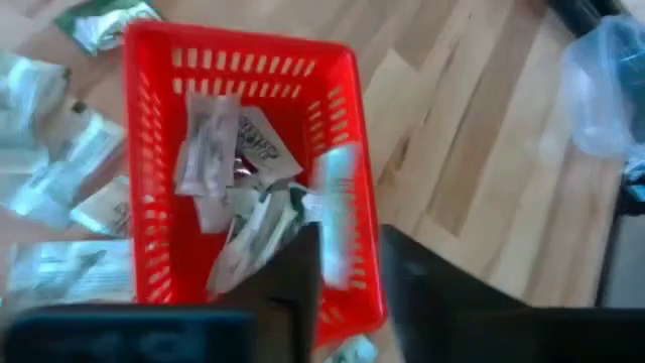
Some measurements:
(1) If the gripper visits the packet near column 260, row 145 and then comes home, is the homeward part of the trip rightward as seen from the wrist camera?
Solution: yes
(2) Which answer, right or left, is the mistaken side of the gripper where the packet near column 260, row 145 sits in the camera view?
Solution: right
